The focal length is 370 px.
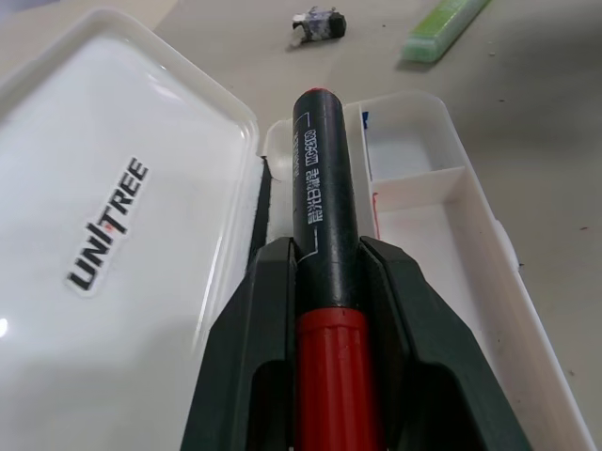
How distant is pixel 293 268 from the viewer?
0.083 metres

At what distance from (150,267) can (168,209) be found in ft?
0.082

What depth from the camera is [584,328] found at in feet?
0.341

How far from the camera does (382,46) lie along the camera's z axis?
9.98 inches

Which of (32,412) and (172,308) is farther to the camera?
(172,308)

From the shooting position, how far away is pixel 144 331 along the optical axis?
0.363 feet

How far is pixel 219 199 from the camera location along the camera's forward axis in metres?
0.158

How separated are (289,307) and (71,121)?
0.379 feet

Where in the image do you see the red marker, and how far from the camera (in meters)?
(325, 254), 0.088 meters

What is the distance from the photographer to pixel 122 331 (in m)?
0.107

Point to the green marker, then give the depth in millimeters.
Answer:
[442,26], 220 millimeters

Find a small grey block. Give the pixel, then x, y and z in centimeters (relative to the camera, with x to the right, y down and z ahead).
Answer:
(320, 23), at (1.3, -14.6, 26.1)

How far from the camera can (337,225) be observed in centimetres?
9.4

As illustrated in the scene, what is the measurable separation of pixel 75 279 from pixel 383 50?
0.759 feet

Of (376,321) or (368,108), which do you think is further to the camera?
(368,108)

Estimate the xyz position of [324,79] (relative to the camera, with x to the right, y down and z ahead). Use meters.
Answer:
(0.015, -0.098, 0.243)

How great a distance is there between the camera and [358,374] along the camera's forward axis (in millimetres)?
69

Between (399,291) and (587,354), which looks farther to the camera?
(587,354)

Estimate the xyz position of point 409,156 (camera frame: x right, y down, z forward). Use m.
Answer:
(0.049, -0.032, 0.167)

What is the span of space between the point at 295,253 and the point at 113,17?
0.143m
